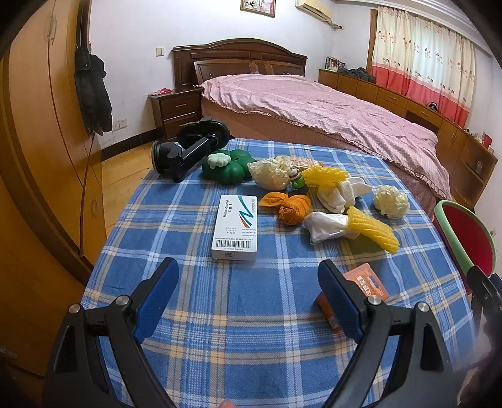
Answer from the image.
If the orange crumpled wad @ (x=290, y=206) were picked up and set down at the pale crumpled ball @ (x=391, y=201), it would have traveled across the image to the right.
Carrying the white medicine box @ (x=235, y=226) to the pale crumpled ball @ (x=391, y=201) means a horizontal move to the right in the frame.
